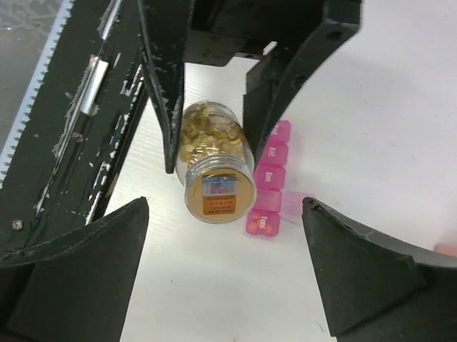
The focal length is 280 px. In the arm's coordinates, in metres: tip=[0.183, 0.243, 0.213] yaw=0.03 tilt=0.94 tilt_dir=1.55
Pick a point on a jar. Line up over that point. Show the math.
Jar: at (215, 163)
Spot straight below the gripper: (224, 202)
Offset right in the image ≈ -0.005 m
Offset up in the image ≈ 0.021 m
Image right, in the arm's axes = (cos(yaw), sin(yaw)) = (cos(0.03), sin(0.03)) = (1.000, 0.030)
Image up, in the arm's axes = (-sin(yaw), cos(yaw)) = (-0.030, 1.000)
Move = offset right × image right + offset up × image up = -0.005 × (1.000, 0.030) + 0.021 × (-0.030, 1.000) = (-0.006, 0.021) m
Goal = tip + move = (0.183, 0.243) + (-0.006, 0.021) = (0.177, 0.264) m
Distance to move = √((-0.006)² + 0.021²) = 0.022 m
Lined up to begin with (within 0.02 m)? 0.022 ≥ 0.02, so no
